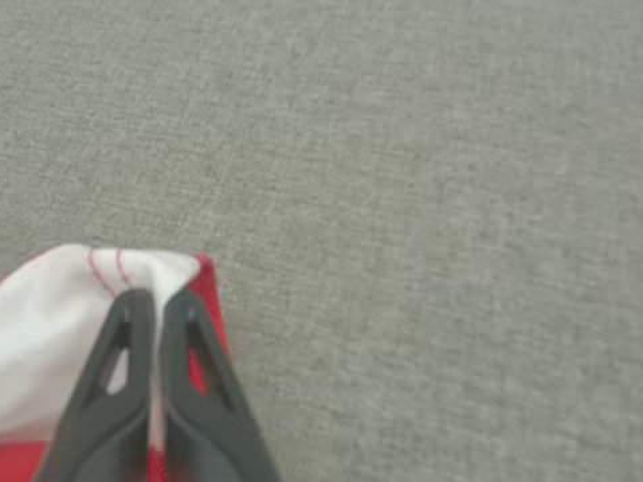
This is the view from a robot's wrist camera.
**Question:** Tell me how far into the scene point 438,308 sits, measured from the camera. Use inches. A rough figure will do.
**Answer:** 6 inches

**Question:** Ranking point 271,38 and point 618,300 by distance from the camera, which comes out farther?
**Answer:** point 271,38

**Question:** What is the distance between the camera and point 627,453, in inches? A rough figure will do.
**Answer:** 5 inches

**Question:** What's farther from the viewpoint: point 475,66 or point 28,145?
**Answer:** point 475,66

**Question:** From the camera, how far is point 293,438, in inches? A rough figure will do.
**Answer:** 5 inches

